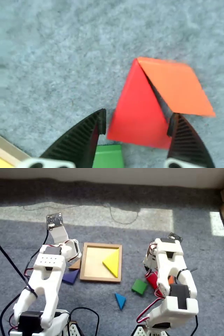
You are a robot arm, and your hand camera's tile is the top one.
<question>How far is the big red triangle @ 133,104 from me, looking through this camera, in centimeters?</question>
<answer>11.2 centimeters.</answer>
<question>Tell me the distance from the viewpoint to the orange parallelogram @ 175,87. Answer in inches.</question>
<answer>That's 4.0 inches.</answer>
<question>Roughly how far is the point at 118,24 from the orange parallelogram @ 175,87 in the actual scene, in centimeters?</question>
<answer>Roughly 5.4 centimeters in a straight line.</answer>
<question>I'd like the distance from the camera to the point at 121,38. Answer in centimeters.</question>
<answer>9.6 centimeters.</answer>
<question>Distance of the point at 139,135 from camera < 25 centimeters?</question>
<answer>yes</answer>
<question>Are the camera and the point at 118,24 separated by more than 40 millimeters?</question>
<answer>yes</answer>
